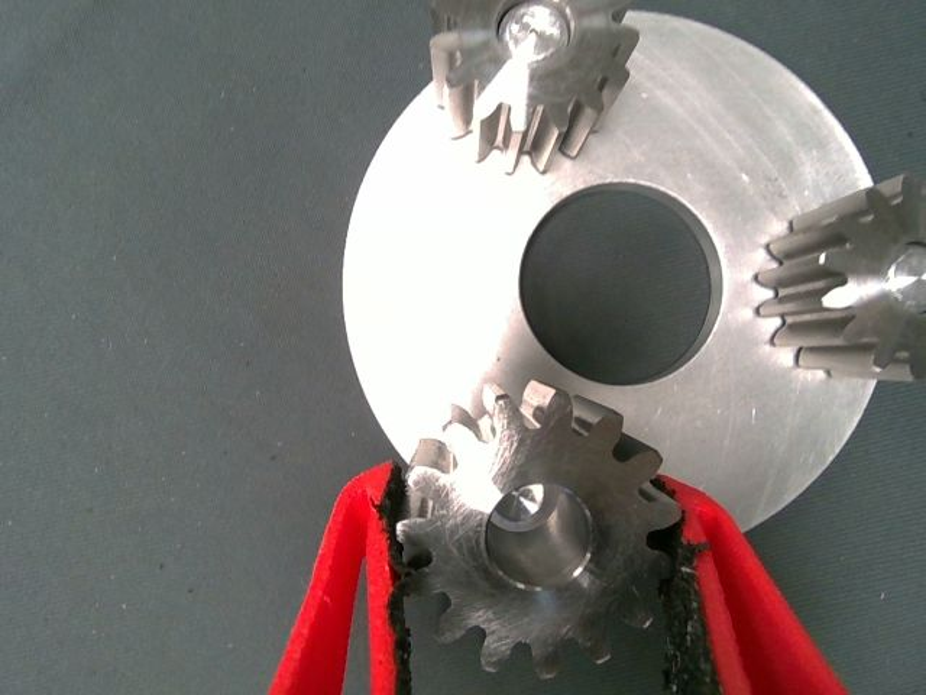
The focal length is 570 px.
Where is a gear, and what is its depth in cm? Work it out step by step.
Location: (536, 506)
Endpoints: (409, 505), (667, 558)
Size in pixels = √((667 - 409)² + (558 - 505)²) = 263 px
Actual size ≈ 3.7 cm
Distance = focal length · actual size / size in pixels = 570 · 3.7 / 263 = 8.0 cm
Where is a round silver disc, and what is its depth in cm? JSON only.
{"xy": [712, 131], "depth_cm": 13.5}
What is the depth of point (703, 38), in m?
0.136
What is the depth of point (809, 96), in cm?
13.6
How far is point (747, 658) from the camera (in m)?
0.070
